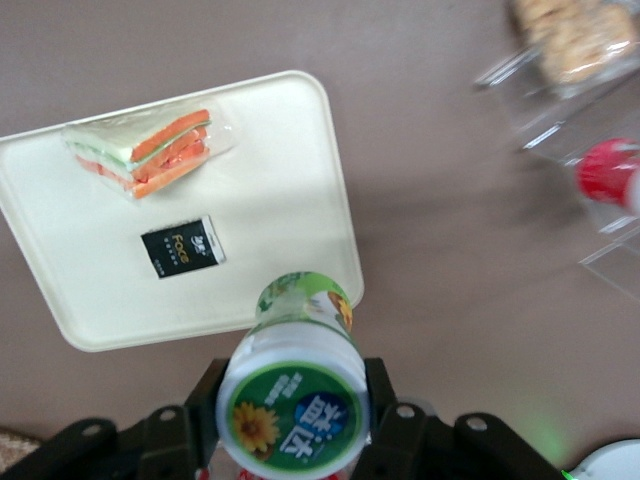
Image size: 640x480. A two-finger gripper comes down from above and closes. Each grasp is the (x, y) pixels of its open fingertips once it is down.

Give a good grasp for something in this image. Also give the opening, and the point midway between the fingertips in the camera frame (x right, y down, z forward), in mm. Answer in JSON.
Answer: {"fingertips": [[174, 212], [198, 273]], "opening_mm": 76, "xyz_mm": [-155, 4, 434]}

